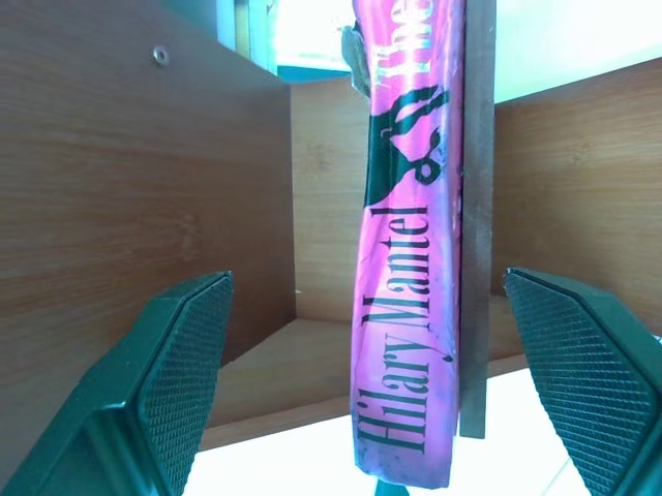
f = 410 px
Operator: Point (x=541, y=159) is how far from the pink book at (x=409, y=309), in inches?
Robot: 10.5
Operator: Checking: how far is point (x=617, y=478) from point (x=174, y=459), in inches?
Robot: 2.9
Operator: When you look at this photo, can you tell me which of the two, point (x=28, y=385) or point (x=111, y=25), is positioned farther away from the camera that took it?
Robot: point (x=111, y=25)
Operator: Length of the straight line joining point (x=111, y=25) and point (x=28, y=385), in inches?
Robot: 5.0
